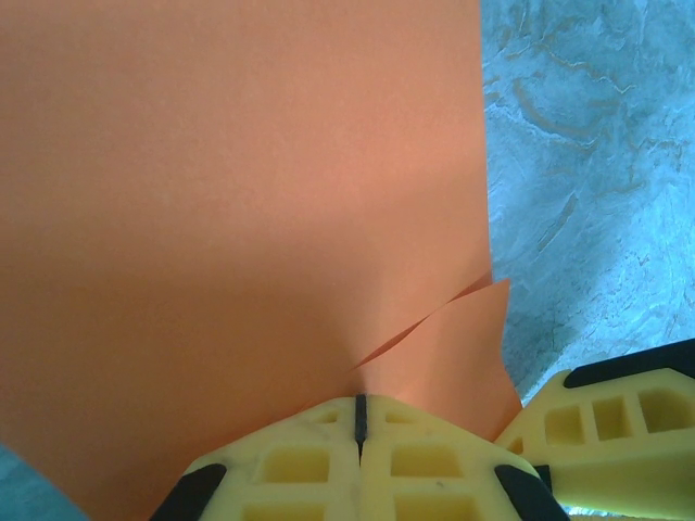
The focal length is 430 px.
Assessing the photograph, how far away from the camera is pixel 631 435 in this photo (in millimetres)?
102

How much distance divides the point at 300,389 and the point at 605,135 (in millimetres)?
127

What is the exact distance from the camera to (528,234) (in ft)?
0.404

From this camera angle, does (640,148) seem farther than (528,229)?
Yes

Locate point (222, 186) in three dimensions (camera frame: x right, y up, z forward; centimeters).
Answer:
(-2.0, 1.1, 6.4)

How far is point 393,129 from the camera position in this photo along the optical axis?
0.269 feet

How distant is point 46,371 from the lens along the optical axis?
5.5 cm

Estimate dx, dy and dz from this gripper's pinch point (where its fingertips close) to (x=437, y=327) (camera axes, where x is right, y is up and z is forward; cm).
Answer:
(1.9, 1.9, 1.2)

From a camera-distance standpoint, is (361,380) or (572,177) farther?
(572,177)

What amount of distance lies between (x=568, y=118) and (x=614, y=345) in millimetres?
123

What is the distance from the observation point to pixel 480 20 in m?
0.090

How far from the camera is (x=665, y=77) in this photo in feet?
0.519

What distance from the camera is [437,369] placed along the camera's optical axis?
109mm

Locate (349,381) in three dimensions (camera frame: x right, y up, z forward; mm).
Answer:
(-1, -26, 91)

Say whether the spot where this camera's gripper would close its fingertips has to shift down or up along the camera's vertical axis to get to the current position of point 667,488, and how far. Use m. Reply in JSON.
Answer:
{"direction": "down", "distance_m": 0.021}

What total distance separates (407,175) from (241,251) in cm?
3.8

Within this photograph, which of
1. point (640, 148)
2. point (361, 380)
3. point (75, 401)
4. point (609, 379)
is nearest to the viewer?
point (75, 401)

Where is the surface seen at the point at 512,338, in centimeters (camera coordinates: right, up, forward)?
(4.9, -2.4, 13.2)

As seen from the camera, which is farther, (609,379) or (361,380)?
(609,379)

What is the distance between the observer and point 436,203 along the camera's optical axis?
9.5 cm

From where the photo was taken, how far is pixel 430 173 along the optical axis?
9.1 centimetres

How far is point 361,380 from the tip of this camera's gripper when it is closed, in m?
0.009

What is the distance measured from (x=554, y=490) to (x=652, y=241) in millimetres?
133

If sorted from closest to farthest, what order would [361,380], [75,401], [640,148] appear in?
[75,401], [361,380], [640,148]

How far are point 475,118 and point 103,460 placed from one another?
0.314 feet

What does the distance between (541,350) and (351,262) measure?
9.6cm

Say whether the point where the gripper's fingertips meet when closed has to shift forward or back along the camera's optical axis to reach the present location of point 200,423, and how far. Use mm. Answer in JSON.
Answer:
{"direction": "back", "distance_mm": 22}
